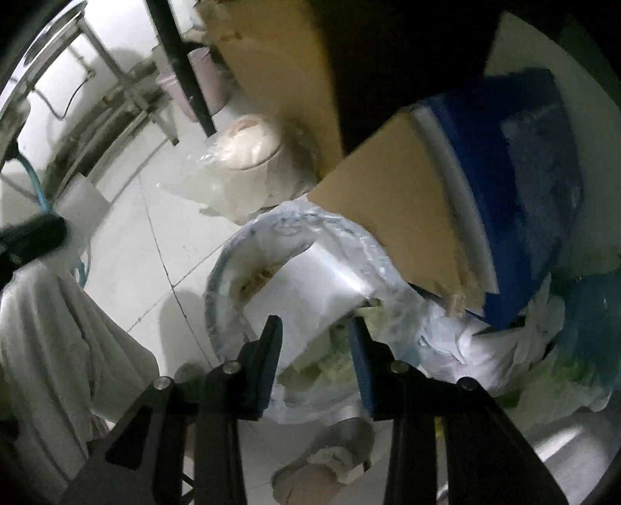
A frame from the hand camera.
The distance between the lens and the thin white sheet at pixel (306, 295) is 30.9 cm.
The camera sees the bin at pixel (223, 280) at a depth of 27.9 cm.
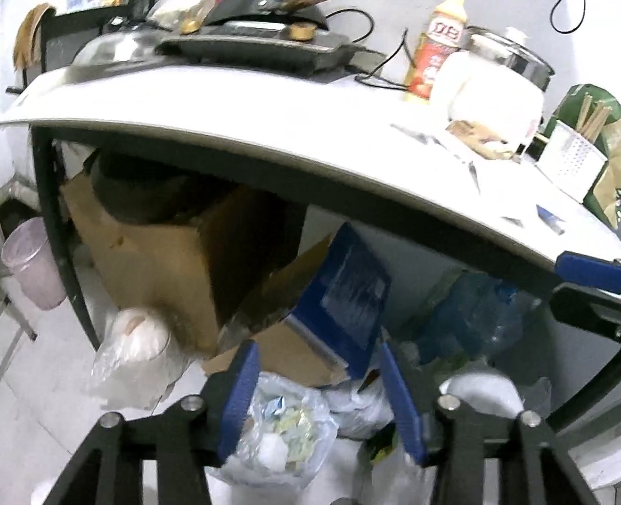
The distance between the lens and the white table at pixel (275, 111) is 24.9 cm.
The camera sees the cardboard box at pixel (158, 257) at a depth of 52.5 cm.
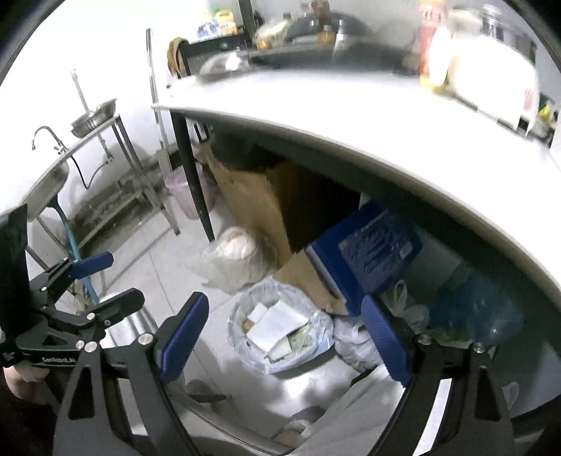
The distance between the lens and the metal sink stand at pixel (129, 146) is 70.5 cm.
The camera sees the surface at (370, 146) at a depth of 11.5 cm.
